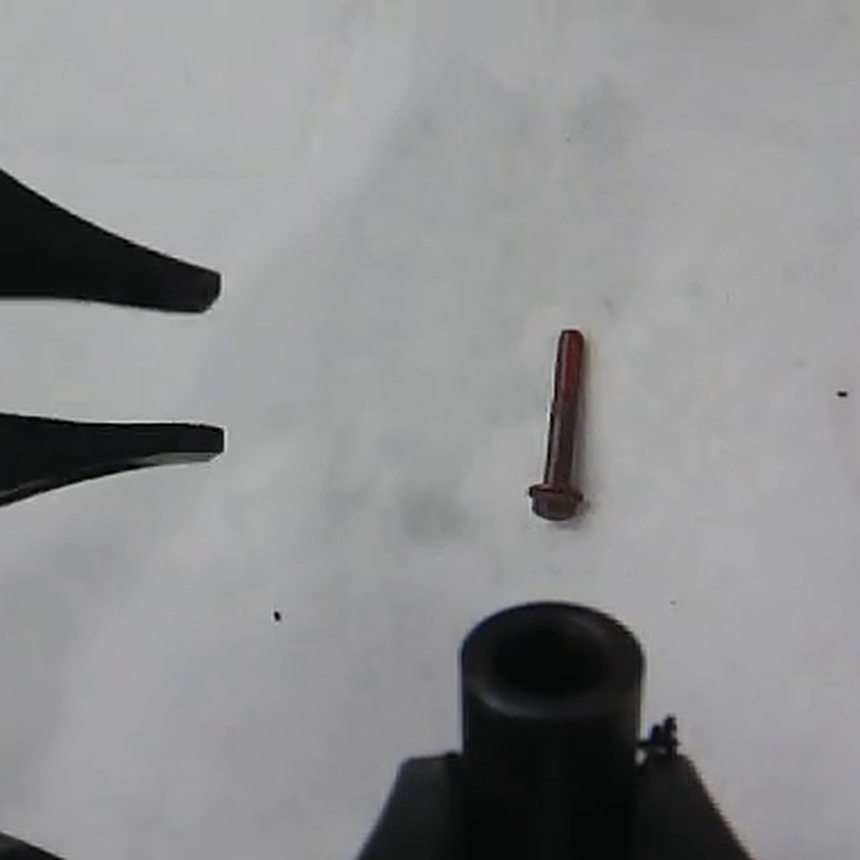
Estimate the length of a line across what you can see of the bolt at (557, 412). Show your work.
Physical size ≈ 7.6 cm
Edge pixels: (556, 521), (559, 333)
Size in the image = √((559 - 556)² + (521 - 333)²) = 188 px
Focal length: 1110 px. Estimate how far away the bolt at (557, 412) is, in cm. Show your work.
Distance from the camera = focal length × physical size / size in the image = 1110 × 7.6 / 188 = 44.9 cm
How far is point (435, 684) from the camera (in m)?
0.427
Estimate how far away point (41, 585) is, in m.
0.511
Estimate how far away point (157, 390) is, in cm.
51.2
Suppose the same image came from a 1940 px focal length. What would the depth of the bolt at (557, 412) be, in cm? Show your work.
Distance from the camera = focal length × physical size / size in the image = 1940 × 7.6 / 188 = 78.4 cm
